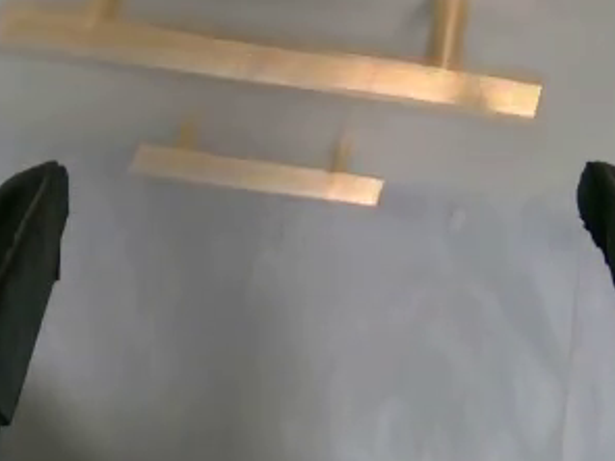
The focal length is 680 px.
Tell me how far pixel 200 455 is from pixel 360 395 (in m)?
0.148

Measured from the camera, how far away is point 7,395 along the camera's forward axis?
105 millimetres

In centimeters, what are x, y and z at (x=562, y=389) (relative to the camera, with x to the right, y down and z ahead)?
(22.1, 13.8, 60.9)

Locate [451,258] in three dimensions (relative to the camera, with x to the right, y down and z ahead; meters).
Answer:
(0.125, 0.024, 0.600)

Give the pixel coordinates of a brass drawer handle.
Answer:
(264, 61)

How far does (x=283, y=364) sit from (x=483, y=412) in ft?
0.586

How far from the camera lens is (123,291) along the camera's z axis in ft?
1.918

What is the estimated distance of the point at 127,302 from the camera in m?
0.585

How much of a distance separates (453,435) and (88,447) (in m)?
0.317

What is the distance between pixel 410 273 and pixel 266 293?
0.126 metres

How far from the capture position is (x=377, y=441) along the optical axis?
60.2 cm

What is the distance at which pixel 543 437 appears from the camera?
609mm

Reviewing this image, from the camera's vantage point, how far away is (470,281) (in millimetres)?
601

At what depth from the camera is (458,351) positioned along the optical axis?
1.981ft

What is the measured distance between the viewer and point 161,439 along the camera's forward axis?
0.593 m
